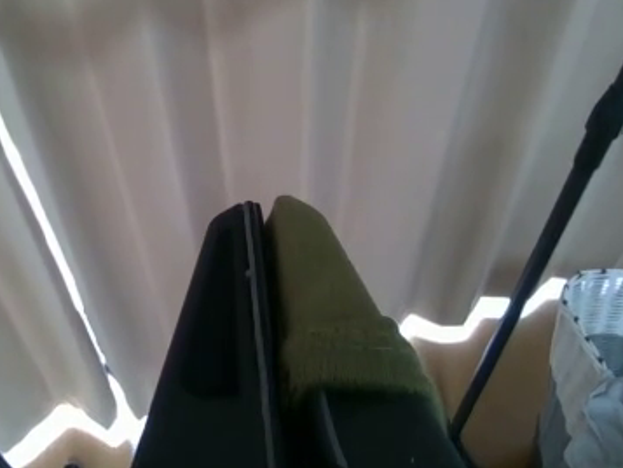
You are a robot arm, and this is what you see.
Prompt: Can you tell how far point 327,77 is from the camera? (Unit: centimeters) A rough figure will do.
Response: 75

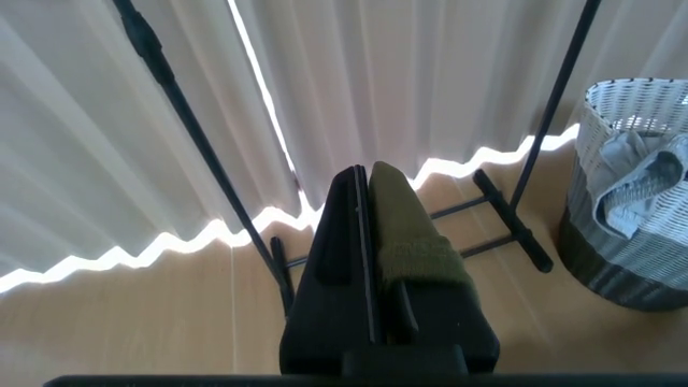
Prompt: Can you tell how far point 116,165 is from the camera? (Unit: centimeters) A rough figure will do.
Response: 95

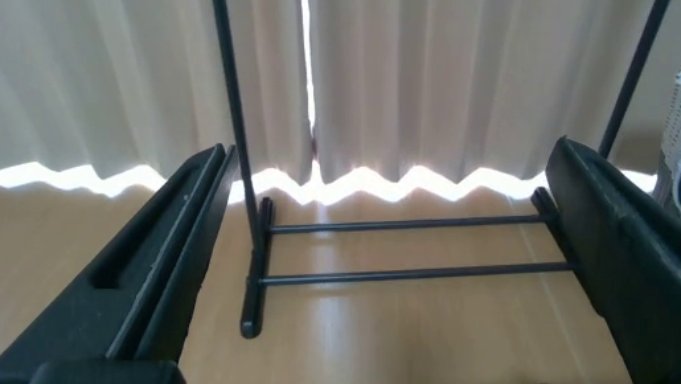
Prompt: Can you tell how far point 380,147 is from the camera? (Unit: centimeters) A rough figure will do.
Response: 115

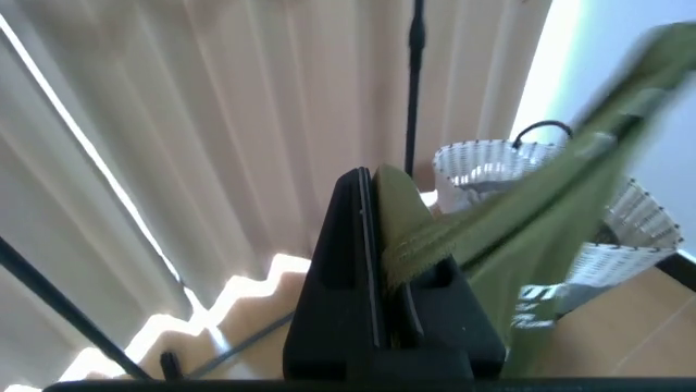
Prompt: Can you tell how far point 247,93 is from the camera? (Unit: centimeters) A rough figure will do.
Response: 80

